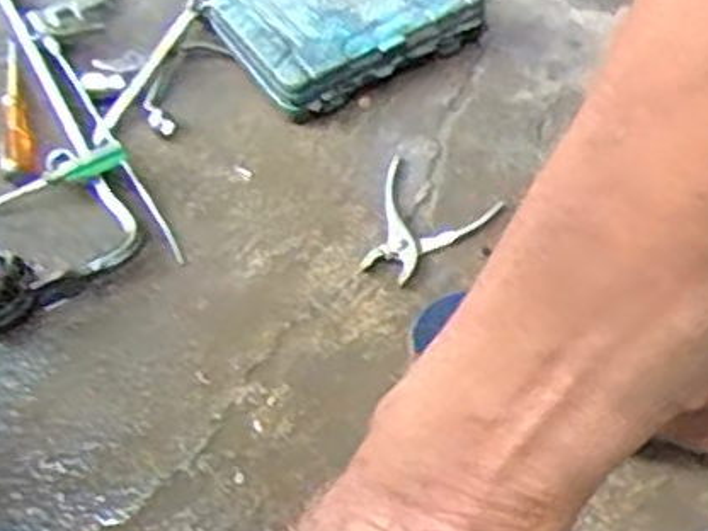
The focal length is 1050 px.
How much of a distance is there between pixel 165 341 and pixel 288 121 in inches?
10.56

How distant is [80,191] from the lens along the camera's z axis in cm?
96.1

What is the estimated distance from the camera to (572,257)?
0.272 meters

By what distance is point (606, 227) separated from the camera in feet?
0.870

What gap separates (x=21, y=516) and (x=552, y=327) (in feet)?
2.081

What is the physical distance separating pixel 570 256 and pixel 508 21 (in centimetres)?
85.7

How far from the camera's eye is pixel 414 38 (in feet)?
3.343

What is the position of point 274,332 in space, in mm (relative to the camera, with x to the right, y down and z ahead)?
(-67, 57, 889)

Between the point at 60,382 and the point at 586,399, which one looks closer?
the point at 586,399

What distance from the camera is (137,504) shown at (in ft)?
2.651

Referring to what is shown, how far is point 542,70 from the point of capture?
1.055 metres

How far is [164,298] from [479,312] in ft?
2.112

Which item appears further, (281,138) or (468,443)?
(281,138)

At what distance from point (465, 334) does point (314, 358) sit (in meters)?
0.587

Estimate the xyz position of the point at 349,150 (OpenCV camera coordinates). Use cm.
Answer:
(-0.4, -11.0, 100.7)

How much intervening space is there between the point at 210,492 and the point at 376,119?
0.398 meters

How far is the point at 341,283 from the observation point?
915 millimetres

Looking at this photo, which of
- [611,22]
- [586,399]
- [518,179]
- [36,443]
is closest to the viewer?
[586,399]

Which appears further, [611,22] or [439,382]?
[611,22]

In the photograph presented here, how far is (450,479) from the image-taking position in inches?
11.54

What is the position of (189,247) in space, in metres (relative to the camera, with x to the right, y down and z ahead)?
(-0.145, -0.016, 0.934)

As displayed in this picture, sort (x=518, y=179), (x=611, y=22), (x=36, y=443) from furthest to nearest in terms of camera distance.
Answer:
(x=611, y=22)
(x=518, y=179)
(x=36, y=443)

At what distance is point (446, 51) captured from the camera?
104.5 cm
